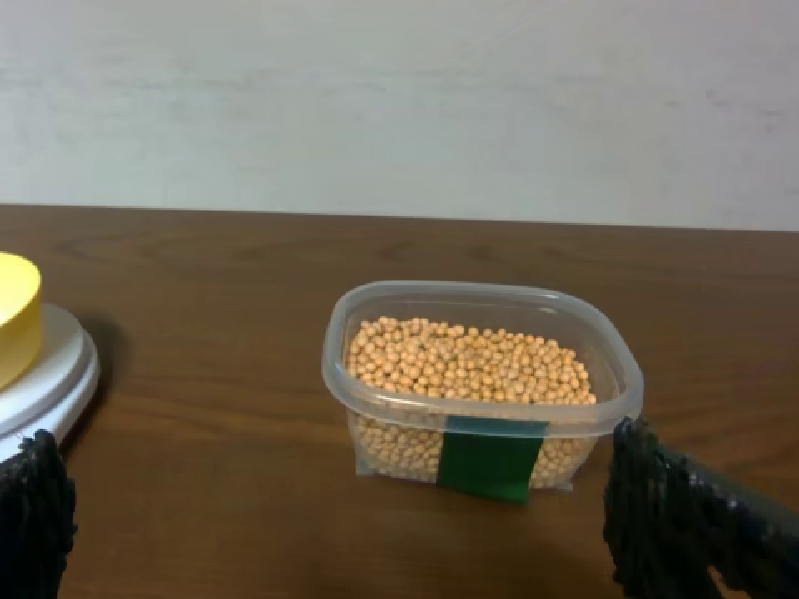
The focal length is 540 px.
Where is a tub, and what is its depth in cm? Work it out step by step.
Pixel: (483, 458)
Opposite edges: (321, 370), (642, 408)
Apparent size = √((642 - 321)² + (408 - 370)²) = 323 px
Real size ≈ 15.5 cm
Distance = focal length · real size / apparent size = 540 · 15.5 / 323 = 25.9 cm
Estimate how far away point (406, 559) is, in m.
0.26
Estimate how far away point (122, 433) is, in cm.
34.1
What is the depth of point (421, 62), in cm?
51.9
